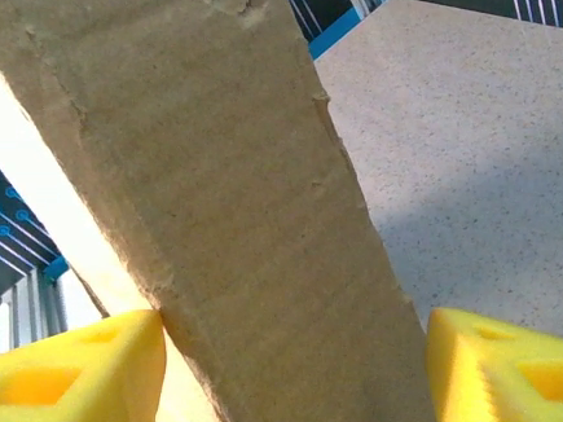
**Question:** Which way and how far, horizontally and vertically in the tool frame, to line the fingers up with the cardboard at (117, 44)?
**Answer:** Left by 3.1 cm; up by 4.9 cm

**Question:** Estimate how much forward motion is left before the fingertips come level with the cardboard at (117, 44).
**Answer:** ~1.8 cm

